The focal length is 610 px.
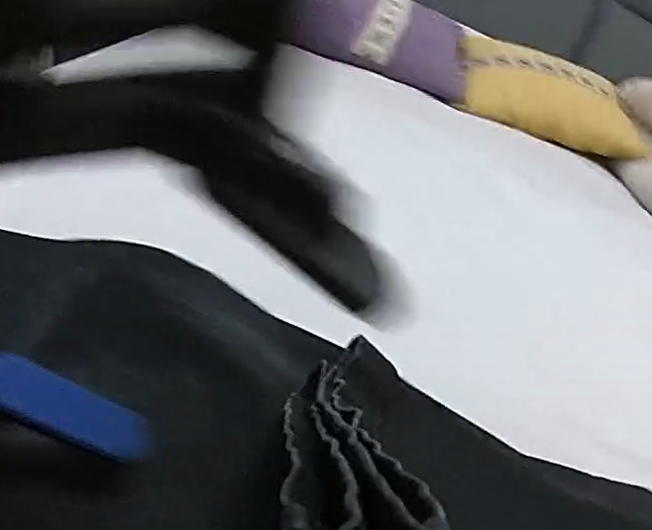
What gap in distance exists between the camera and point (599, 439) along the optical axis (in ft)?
1.070

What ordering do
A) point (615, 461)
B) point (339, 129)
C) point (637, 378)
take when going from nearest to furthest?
point (615, 461) → point (637, 378) → point (339, 129)

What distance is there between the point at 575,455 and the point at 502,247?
261 millimetres

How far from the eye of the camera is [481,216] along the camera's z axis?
587 millimetres

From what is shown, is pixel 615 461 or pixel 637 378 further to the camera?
pixel 637 378

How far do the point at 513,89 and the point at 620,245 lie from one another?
1.875ft

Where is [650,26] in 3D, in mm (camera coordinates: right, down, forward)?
(1004, -857, 1720)

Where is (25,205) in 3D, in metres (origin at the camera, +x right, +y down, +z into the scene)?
(-0.183, -0.047, 0.349)

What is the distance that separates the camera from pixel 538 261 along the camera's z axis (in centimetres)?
54.1

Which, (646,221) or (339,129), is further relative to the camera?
(646,221)

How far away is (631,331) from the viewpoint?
0.489 meters

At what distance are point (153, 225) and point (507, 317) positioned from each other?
24.5cm

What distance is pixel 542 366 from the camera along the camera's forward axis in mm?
377

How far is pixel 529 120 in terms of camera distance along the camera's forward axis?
1.167m

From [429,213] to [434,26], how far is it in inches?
34.20

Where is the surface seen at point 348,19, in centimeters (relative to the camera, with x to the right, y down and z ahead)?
(3.5, -49.3, 115.3)

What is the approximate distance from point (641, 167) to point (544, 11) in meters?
0.932

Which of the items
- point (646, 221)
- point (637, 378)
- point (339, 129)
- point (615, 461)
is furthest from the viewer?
point (646, 221)

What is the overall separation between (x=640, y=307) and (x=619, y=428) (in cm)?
25.1

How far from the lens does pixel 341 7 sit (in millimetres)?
1163

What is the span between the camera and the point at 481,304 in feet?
1.381

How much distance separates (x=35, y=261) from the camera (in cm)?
26.2
